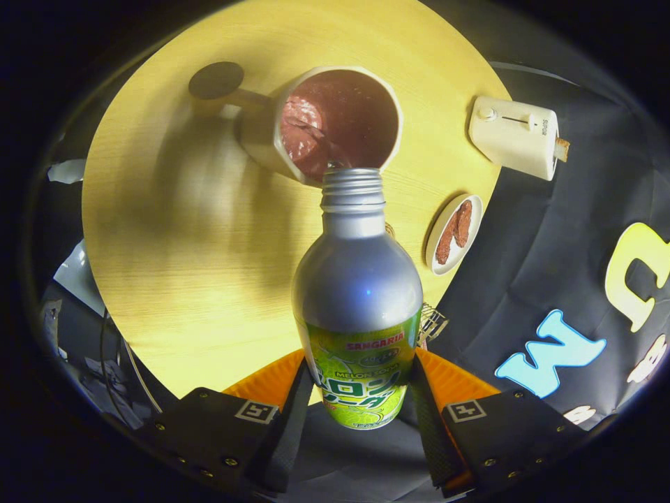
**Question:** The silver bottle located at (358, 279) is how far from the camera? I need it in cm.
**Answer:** Its depth is about 8 centimeters.

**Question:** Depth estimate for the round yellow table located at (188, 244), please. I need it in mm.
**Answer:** Its depth is about 192 millimeters.

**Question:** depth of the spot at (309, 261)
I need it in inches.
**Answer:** About 4 inches from the camera.

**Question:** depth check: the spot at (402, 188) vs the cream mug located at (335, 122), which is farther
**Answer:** Farther: the spot at (402, 188)

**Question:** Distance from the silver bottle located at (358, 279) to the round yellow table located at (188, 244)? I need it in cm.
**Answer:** Roughly 19 centimeters in a straight line.

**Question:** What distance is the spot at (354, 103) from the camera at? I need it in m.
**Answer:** That's 0.13 meters.

